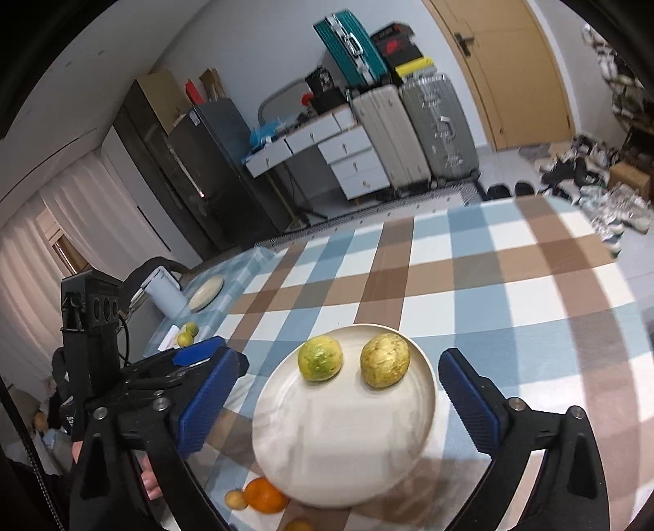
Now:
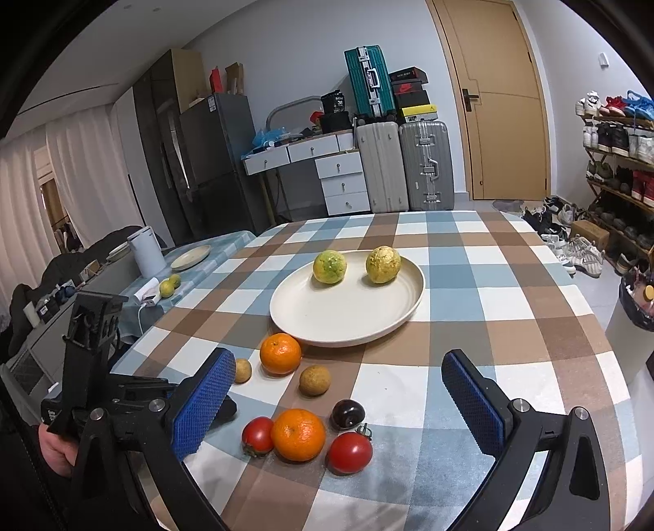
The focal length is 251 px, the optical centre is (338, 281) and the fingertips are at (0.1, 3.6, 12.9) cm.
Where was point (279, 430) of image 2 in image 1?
out of view
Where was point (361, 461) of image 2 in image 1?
out of view
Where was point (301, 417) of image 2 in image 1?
out of view
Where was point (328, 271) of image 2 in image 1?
[315, 372]
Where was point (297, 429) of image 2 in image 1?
out of view
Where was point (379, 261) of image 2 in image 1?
[376, 369]
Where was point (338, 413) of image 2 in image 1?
out of view
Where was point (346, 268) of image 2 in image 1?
[341, 357]
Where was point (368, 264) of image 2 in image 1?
[362, 365]
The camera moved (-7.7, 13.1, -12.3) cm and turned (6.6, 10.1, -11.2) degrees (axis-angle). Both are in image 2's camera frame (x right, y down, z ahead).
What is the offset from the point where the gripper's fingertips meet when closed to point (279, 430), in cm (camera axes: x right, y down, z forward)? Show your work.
Match in image 1: out of view, so can't triangulate
Depth ~ 15.9 cm
Right of the camera ~ -4.3 cm
Down from the camera ~ 11.0 cm
From the fingertips = (right, down, depth) - fingertips = (-4.3, 11.0, 15.9) - (0.1, 3.6, 12.9) = (-4.4, 7.4, 3.0) cm
Between the fingers? no
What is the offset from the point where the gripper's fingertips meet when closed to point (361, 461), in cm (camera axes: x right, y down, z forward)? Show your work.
Match in image 1: out of view, so can't triangulate
Depth ~ 14.0 cm
Right of the camera ~ 1.6 cm
Down from the camera ~ 12.4 cm
From the fingertips = (right, down, depth) - fingertips = (1.6, 12.4, 14.0) - (0.1, 3.6, 12.9) = (1.5, 8.8, 1.1) cm
Between the fingers? no
